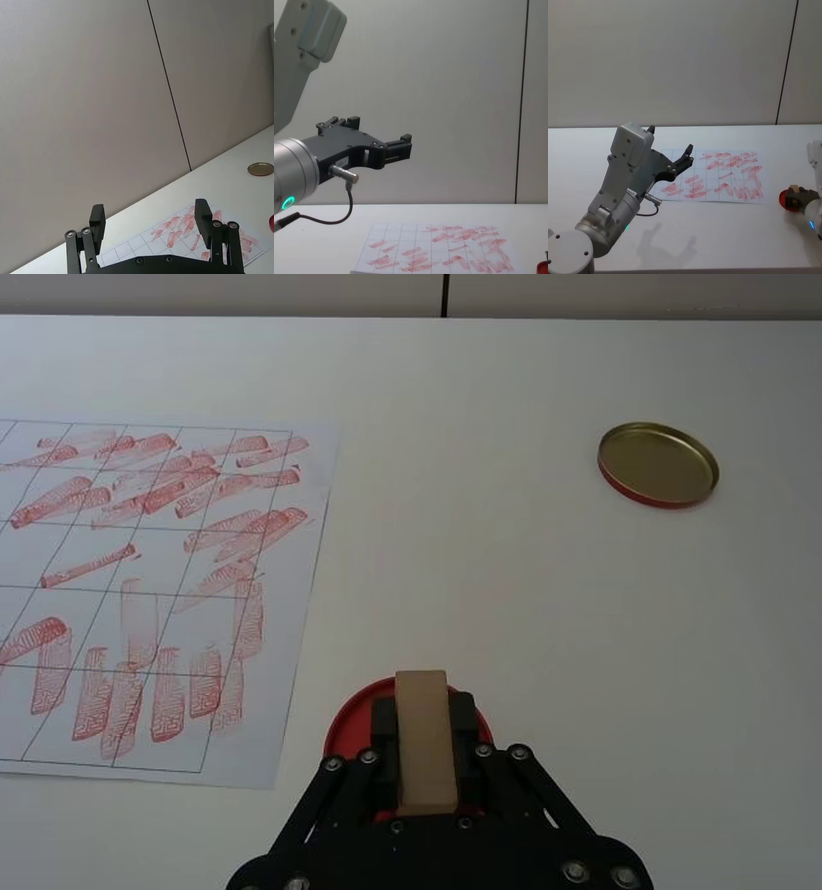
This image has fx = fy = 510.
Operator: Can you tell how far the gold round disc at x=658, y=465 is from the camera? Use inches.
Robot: The gold round disc at x=658, y=465 lies at roughly 11.9 inches from the camera.
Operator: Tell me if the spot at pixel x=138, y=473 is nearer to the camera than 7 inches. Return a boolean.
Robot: false
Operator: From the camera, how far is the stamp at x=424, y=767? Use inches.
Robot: Along the camera's viewing axis, the stamp at x=424, y=767 is 5.8 inches out.
